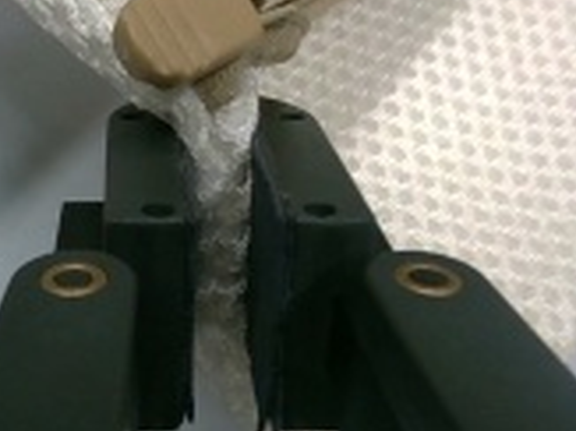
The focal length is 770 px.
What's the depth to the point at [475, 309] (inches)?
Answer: Somewhere near 2.9 inches.
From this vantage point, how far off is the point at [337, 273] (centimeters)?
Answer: 7.9 centimeters, roughly.
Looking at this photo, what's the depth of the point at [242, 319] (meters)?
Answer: I'd say 0.097 meters.
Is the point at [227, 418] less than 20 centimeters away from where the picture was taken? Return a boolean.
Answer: True
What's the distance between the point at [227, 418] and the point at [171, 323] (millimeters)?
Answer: About 32 millimeters.
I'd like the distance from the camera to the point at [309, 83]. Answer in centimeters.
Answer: Its depth is about 12.5 centimeters.
